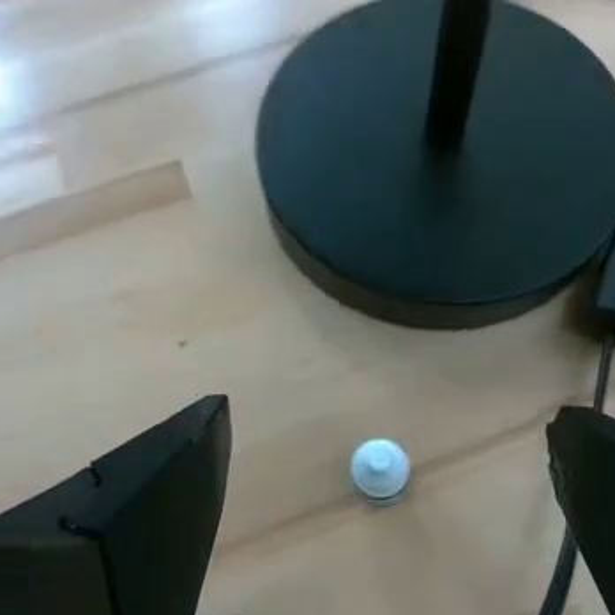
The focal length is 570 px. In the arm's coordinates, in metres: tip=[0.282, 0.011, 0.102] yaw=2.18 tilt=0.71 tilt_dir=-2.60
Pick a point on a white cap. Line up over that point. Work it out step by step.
White cap: pixel (380, 462)
Where the gripper would land: (362, 469)
Error right in the image ≈ 0.006 m
Error up in the image ≈ 0.002 m
Image right, in the arm's axes = (cos(yaw), sin(yaw)) = (cos(2.18), sin(2.18)) = (-0.572, 0.820)
Image up, in the arm's axes = (-sin(yaw), cos(yaw)) = (-0.820, -0.572)
Move = error right × image right + error up × image up = 0.006 × (-0.572, 0.820) + 0.002 × (-0.820, -0.572) = (-0.005, 0.004) m
New position = tip + move = (0.282, 0.011) + (-0.005, 0.004) = (0.277, 0.015) m
Distance to move = √((-0.005)² + 0.004²) = 0.006 m
Lined up already (within 0.02 m)? 0.006 < 0.02, so yes
